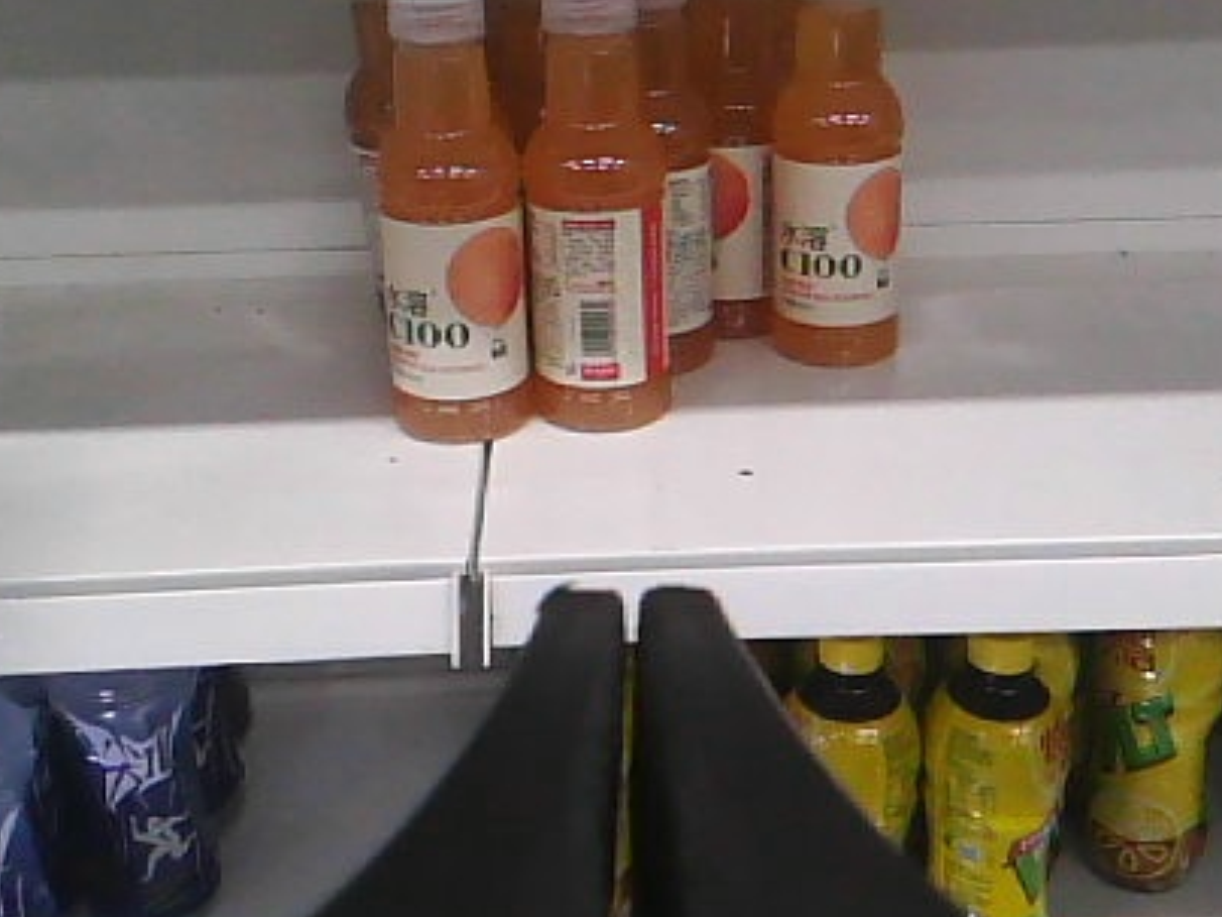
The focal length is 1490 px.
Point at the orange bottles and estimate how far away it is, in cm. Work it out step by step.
Pixel: (545, 207)
Opposite edges: (528, 207), (664, 201)
Size in the image = sqrt((664 - 528)^2 + (207 - 201)^2) = 136 px
Real size ≈ 5.9 cm
Depth = focal length * real size / size in the image = 1490 * 5.9 / 136 = 64.6 cm
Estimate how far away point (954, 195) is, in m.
0.884
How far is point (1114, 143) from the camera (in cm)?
87.3
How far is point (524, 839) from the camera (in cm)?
8.0
